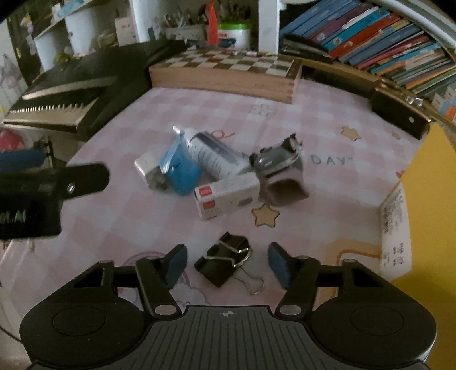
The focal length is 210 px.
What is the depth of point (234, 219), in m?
0.19
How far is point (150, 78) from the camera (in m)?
0.37
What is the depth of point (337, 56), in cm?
38.2
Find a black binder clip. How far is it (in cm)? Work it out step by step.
Position in the image: (227, 256)
Opposite edges: (217, 287), (251, 253)
Apparent size = sqrt((251 - 217)^2 + (287 - 253)^2) = 48 px
Actual size ≈ 3.8 cm
Depth = focal length * actual size / apparent size = 210 * 3.8 / 48 = 16.6 cm
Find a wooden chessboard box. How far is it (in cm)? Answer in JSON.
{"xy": [273, 77], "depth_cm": 29.5}
